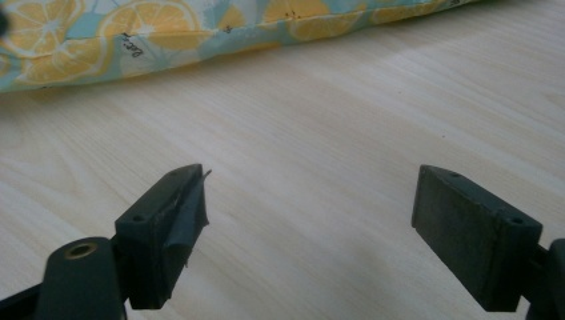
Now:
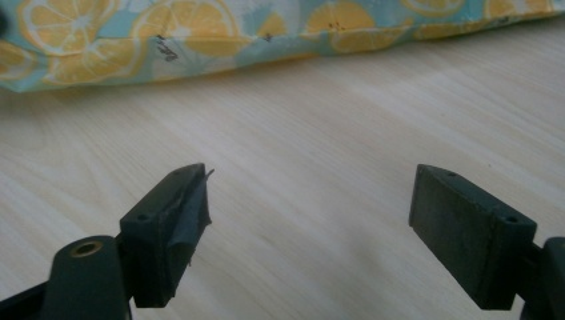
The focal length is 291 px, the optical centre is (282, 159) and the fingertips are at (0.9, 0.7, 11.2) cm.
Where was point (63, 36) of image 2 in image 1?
[34, 40]
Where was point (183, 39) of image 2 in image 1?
[147, 35]
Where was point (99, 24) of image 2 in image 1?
[67, 26]
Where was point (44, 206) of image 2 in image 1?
[23, 197]
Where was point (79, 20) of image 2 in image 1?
[49, 24]
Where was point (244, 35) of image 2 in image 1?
[205, 29]
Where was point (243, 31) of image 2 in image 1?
[204, 25]
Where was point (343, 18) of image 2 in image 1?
[298, 7]
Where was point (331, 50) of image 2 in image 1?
[291, 38]
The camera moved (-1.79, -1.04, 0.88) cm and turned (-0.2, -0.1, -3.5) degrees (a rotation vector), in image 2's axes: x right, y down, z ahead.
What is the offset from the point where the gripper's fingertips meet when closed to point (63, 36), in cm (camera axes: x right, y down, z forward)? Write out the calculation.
Match in image 1: (34, 40)
Lens distortion: small
With the camera's turn undone = (34, 40) rotated by (0.2, 0.1, 3.5) degrees = (42, 24)
Shift in x = 42 − 63 = -21 px
Pixels from centre = 42 − 282 = -240 px
Depth = (focal length × move right − pixels from centre × move ahead) / shift = (291 × (-1.79) − (-240) × 0.88) / (-21) = (-520.89 − (-211.2)) / (-21) = -309.69 / (-21) = 14.7 cm
Right of the camera ≈ -11.2 cm
Down from the camera ≈ -6.3 cm
Offset = (right, down, depth) − fingertips = (-11.2, -6.3, 14.7) − (0.9, 0.7, 11.2) = (-12.1, -7.0, 3.5) cm
Would closing now pinch that exact spot? no
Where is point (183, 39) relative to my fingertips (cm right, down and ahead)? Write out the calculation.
Match in image 1: (147, 35)
Lens distortion: small
With the camera's turn undone = (147, 35) rotated by (0.2, 0.1, 3.5) degrees = (155, 26)
Shift in x = 155 − 183 = -28 px
Pixels from centre = 155 − 282 = -127 px
Depth = (focal length × move right − pixels from centre × move ahead) / shift = (291 × (-1.79) − (-127) × 0.88) / (-28) = (-520.89 − (-111.76)) / (-28) = -409.13 / (-28) = 14.6 cm
Right of the camera = (x − centre x) × depth / focal length = (183 − 282) × 14.6 / 291 = -5.0 cm
Down from the camera = (y − centre y) × depth / focal length = (39 − 159) × 14.6 / 291 = -6.0 cm
Offset = (right, down, depth) − fingertips = (-5.0, -6.0, 14.6) − (0.9, 0.7, 11.2) = (-5.9, -6.7, 3.4) cm
Would closing now pinch that exact spot? no
